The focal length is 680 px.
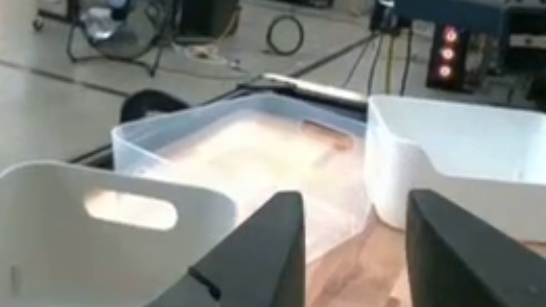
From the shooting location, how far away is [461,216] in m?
0.094

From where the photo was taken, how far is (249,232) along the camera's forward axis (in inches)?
3.50

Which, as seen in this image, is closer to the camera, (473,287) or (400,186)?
(473,287)

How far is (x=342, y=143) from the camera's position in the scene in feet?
1.901

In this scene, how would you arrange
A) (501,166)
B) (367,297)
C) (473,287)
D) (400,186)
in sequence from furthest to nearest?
(501,166) > (400,186) > (367,297) > (473,287)

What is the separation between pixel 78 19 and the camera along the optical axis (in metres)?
3.547

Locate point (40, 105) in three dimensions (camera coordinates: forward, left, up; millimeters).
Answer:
(2681, 910, 193)

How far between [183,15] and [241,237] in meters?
3.514

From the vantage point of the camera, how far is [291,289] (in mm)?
84

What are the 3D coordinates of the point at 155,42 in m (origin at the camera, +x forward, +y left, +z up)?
(3.423, 0.592, 0.566)

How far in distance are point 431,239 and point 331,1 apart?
4.128m

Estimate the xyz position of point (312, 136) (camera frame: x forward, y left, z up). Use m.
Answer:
(0.586, -0.035, 0.015)

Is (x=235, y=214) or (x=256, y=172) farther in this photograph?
(x=256, y=172)

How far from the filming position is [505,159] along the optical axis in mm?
564

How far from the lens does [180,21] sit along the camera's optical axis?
351.2cm

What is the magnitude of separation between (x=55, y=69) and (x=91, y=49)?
0.414m

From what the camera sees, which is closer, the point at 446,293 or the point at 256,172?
the point at 446,293

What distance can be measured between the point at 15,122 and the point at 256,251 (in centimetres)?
262.3

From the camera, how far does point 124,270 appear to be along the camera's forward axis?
40.0 cm

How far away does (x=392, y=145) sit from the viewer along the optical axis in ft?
1.533

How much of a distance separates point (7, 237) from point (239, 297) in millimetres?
325

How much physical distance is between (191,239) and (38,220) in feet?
0.282

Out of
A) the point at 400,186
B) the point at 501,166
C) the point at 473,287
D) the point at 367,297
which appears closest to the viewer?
the point at 473,287
